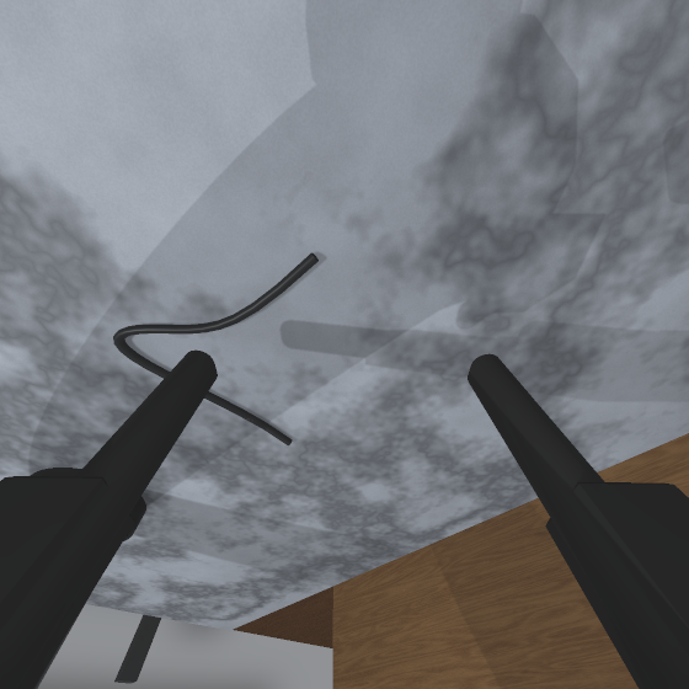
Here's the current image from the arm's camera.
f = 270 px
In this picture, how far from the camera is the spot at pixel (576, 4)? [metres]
Roughly 0.087 m from the viewpoint.
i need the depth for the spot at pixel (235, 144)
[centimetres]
It's 10.5 cm away.
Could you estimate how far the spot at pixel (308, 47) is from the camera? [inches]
About 3.6 in.
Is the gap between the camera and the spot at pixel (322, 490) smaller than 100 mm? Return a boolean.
False
